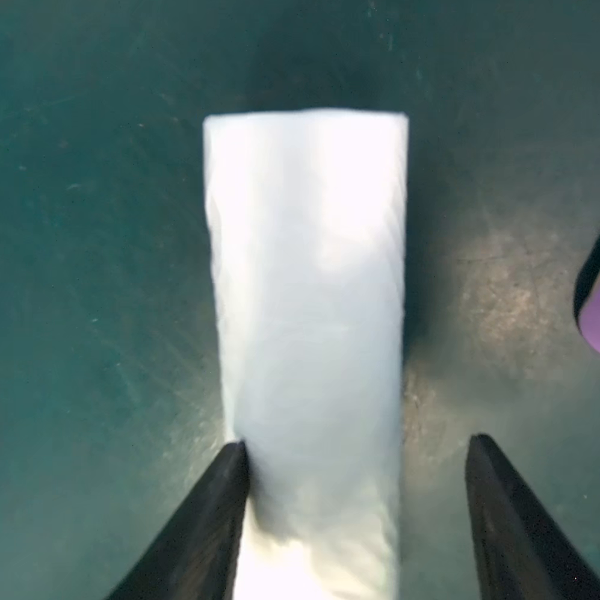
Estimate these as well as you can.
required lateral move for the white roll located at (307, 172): left
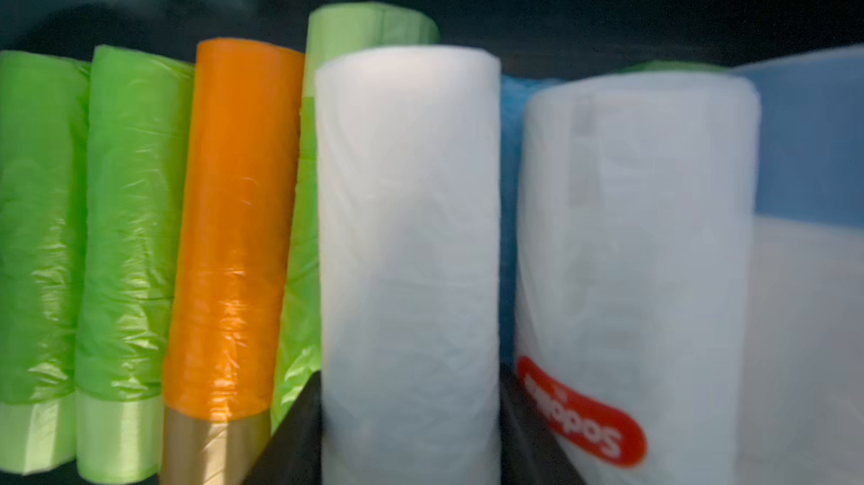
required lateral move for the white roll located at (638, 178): right
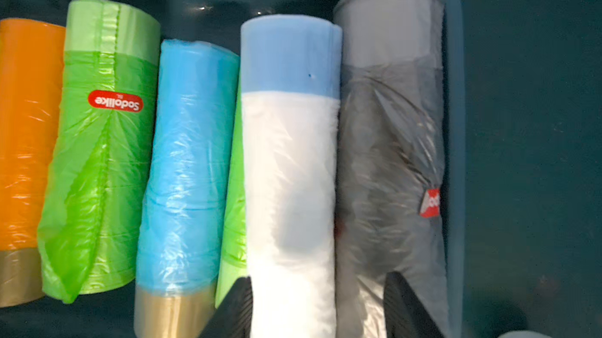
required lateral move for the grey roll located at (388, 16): right
